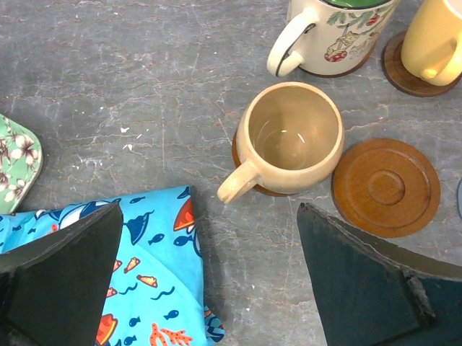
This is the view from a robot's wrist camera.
### Were the photo reflected across its horizontal midline, where would the ringed brown coaster seen at (386, 189) end up, left or right?
right

### Because of the ringed brown coaster seen at (386, 189), which side of the frame is the risky lane, right or left?
right

